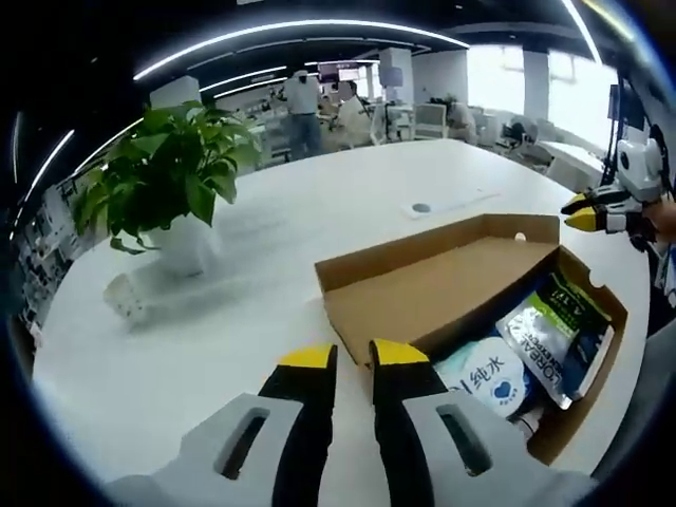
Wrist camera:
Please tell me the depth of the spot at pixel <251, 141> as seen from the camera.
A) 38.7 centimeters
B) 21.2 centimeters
A
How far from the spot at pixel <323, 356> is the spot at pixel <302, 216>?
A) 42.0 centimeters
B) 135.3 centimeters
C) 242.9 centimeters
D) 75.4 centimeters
A
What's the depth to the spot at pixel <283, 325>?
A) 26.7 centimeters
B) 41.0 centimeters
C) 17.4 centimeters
A
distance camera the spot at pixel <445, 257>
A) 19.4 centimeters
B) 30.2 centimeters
B
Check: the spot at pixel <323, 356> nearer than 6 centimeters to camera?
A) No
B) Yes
A
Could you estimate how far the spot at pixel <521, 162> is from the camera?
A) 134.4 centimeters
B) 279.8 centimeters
B
